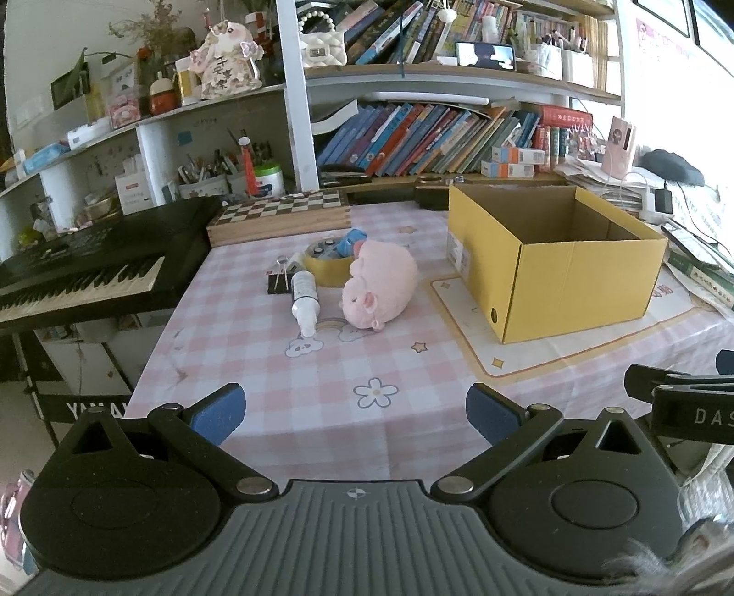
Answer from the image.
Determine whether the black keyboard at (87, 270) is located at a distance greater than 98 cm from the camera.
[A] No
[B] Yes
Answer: [A]
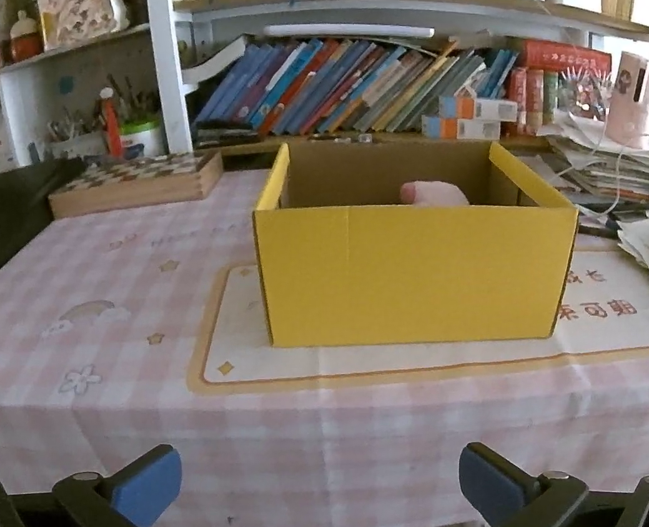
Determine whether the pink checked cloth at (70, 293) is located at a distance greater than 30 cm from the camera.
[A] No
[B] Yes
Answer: [B]
